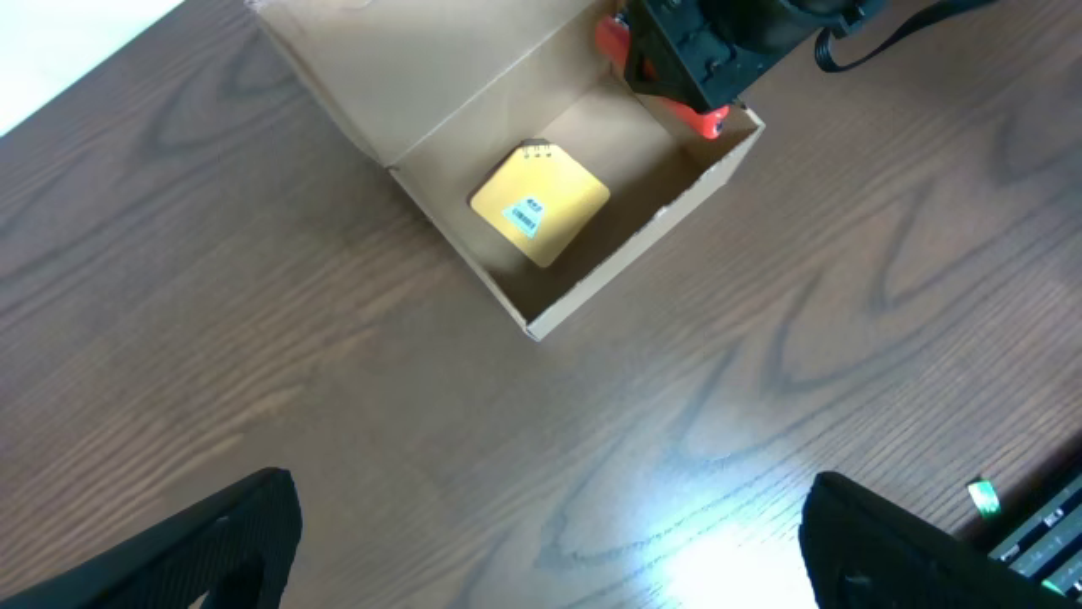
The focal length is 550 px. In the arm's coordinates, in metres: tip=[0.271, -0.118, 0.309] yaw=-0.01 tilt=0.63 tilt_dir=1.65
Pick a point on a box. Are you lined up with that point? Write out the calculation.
Box: at (445, 78)
Going straight down, the gripper lands at: (570, 424)
Offset right in the picture ≈ -0.078 m
Offset up in the picture ≈ 0.220 m
Picture right, in the arm's axes = (cos(yaw), sin(yaw)) = (cos(-0.01), sin(-0.01)) = (1.000, -0.010)
Picture up, in the arm's axes = (-sin(yaw), cos(yaw)) = (0.010, 1.000)
Move = offset right * picture right + offset up * picture up = -0.078 * (1.000, -0.010) + 0.220 * (0.010, 1.000) = (-0.076, 0.221) m
New position = tip + move = (0.271, -0.118) + (-0.076, 0.221) = (0.195, 0.103) m
Distance to move = sqrt((-0.076)^2 + 0.221^2) = 0.234 m
Lined up (within 0.02 m)? 0.234 >= 0.02, so no
